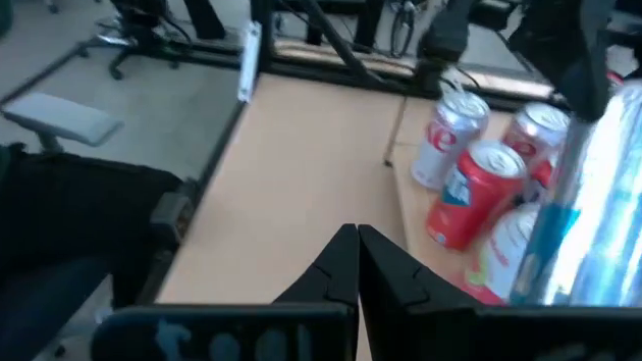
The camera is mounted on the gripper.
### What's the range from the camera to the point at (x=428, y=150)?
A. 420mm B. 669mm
A.

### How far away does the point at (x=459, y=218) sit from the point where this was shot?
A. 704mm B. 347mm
B.

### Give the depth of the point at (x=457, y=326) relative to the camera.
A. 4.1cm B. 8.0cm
A.

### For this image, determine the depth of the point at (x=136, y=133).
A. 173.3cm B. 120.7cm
A.

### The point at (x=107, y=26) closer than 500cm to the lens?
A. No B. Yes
B.

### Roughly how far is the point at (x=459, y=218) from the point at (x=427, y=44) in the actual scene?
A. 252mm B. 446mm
B.

